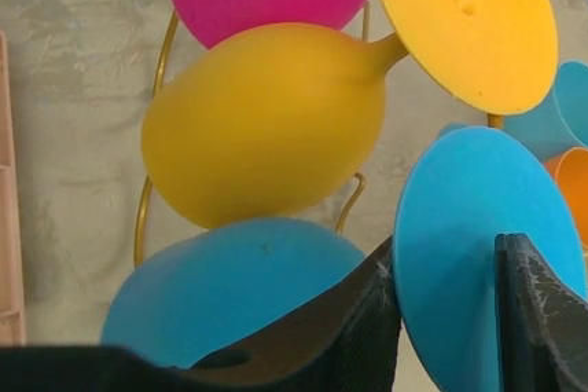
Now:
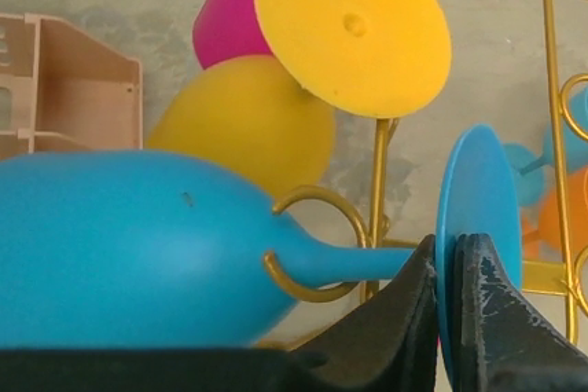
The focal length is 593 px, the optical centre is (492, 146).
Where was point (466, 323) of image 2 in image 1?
on the gripper
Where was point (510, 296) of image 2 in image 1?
on the gripper
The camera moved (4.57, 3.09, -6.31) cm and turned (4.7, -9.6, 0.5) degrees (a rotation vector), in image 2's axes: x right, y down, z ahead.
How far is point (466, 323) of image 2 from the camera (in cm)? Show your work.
In image 1: it moves with the camera, so can't triangulate
Depth ≈ 9.0 cm
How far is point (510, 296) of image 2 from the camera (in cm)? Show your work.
In image 1: it moves with the camera, so can't triangulate
Depth ≈ 10.2 cm
